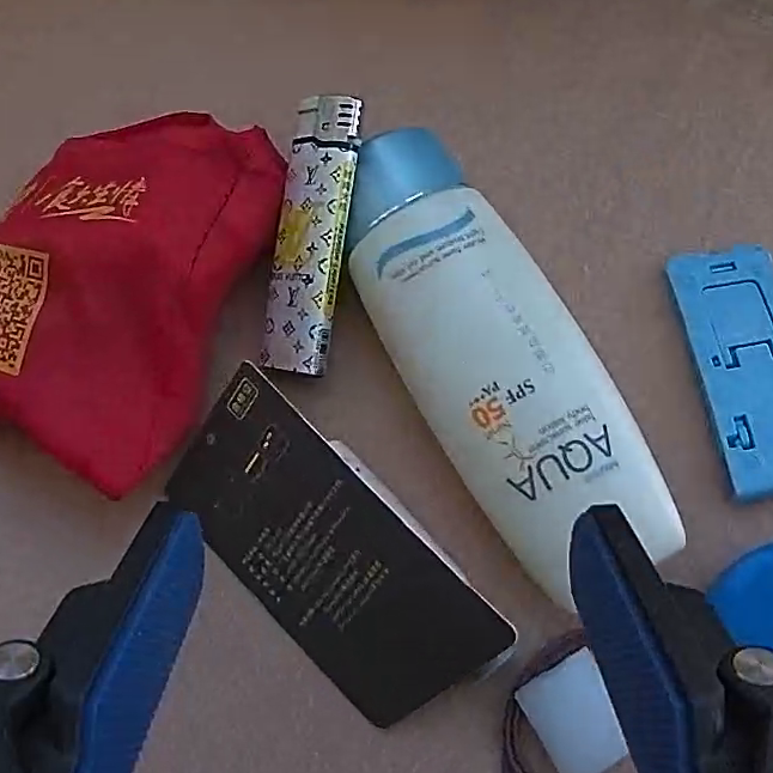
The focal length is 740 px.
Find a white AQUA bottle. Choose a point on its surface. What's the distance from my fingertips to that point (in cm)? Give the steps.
Where the fingertips would meet: at (389, 531), depth ≈ 12.9 cm
White AQUA bottle: at (497, 383), depth ≈ 17.9 cm
Ahead = object depth − fingertip depth = 17.9 − 12.9 = 5.0 cm
Right of the fingertips ≈ 2.7 cm
Down from the fingertips ≈ -2.3 cm
Straight-line distance = √(ahead² + right² + down²) = √(5.0² + 2.7² + (-2.3)²) = 6.1 cm
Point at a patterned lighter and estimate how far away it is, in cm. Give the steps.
Pixel: (309, 237)
Opposite edges: (291, 374), (332, 95)
Size in pixels = √((332 − 291)² + (374 − 95)²) = 282 px
Physical size ≈ 8.1 cm
Distance = focal length × physical size / size in pixels = 740 × 8.1 / 282 = 21.3 cm
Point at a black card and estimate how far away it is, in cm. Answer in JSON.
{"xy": [340, 559], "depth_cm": 17.4}
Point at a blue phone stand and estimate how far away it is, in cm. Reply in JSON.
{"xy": [752, 377], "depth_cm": 18.9}
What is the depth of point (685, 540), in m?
0.164
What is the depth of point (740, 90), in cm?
24.3
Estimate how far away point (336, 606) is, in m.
0.174
